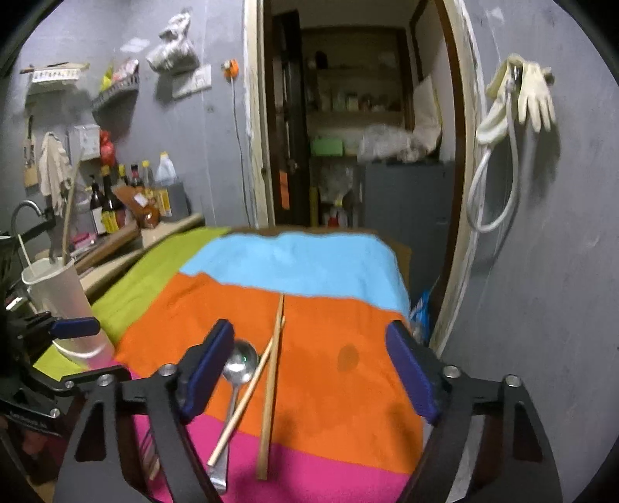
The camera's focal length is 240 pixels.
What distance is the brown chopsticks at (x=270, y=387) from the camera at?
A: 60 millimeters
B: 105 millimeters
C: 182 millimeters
C: 182 millimeters
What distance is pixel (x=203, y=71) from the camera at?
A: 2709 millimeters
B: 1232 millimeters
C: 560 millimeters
C: 560 millimeters
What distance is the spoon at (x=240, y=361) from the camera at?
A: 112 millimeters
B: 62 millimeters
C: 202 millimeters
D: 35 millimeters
C: 202 millimeters
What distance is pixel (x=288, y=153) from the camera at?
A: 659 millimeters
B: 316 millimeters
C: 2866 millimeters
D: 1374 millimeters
D: 1374 millimeters
